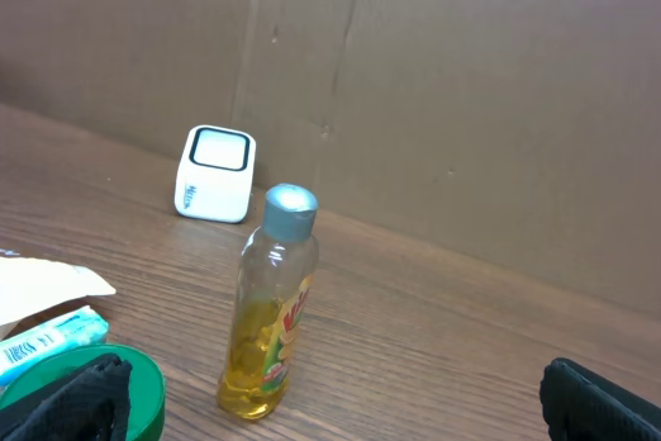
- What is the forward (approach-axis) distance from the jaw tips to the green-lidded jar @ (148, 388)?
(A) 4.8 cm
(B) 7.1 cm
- B
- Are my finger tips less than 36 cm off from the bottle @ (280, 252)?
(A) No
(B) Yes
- B
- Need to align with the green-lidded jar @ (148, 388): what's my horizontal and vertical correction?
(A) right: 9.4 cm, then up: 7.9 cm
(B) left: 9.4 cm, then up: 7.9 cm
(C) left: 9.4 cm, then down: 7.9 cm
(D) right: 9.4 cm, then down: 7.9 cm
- C
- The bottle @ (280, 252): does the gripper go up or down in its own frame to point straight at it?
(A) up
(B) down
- B
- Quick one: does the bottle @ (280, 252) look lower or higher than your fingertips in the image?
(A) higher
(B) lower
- A
